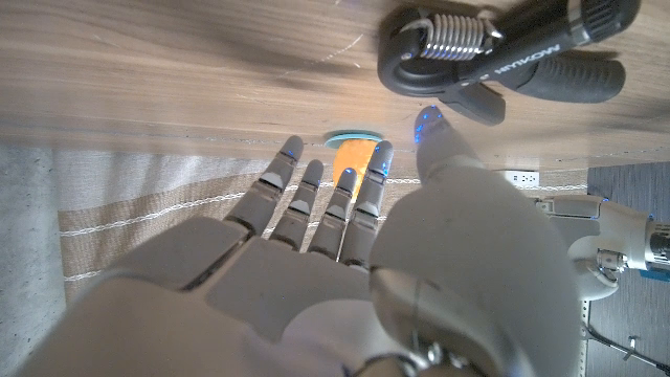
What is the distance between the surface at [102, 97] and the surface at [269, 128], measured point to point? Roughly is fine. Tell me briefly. It's about 17 centimetres.
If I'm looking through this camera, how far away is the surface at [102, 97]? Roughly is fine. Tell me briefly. Roughly 23 centimetres.
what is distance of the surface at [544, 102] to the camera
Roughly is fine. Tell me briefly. I'd estimate 22 centimetres.
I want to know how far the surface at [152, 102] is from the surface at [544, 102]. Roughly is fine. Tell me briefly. 38 centimetres
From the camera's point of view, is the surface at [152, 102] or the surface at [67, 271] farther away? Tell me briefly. I think the surface at [67, 271].
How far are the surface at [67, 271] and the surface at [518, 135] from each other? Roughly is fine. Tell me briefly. Estimated: 100 centimetres.
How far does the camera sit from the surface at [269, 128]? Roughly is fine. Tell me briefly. The surface at [269, 128] sits about 33 centimetres away.
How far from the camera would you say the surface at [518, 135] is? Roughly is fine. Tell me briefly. That's 34 centimetres.
